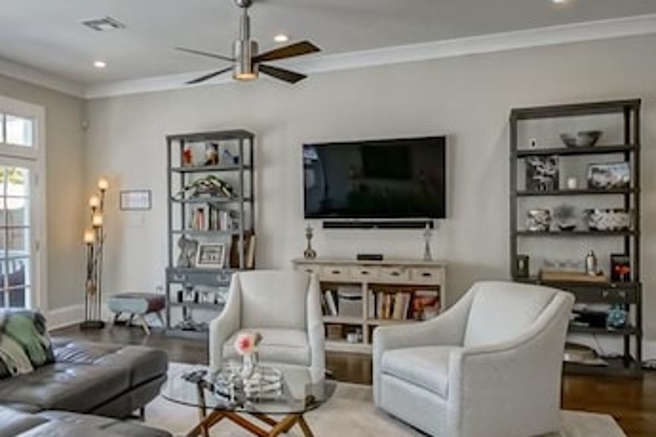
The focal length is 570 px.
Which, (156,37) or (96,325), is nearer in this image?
(156,37)

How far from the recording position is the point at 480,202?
565cm

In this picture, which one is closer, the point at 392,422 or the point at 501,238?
the point at 392,422

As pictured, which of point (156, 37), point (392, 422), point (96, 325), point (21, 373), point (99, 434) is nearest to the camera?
point (99, 434)

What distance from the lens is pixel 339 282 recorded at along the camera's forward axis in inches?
219

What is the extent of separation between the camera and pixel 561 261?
5.50 m

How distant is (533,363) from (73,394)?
2.52 m

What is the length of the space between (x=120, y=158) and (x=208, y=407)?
4.57m

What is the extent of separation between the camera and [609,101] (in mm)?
5249

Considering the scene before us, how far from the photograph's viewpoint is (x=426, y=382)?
3466 mm

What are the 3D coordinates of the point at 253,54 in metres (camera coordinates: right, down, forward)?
(-0.55, -1.18, 4.06)

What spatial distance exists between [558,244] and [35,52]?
522cm

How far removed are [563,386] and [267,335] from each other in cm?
228

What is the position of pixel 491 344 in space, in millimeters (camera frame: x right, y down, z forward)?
(907, 726, 3536)

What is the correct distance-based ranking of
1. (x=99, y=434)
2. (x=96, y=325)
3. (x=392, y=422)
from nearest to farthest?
(x=99, y=434) → (x=392, y=422) → (x=96, y=325)

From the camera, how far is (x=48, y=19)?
171 inches

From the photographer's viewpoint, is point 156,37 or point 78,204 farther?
point 78,204

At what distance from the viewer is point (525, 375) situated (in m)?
3.44

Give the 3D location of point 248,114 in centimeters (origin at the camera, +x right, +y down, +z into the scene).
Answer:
(-90, -114, 619)

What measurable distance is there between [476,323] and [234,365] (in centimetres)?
163

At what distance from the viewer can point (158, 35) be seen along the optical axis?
488 centimetres

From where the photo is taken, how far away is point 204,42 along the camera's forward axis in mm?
5160

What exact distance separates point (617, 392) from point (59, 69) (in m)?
5.92
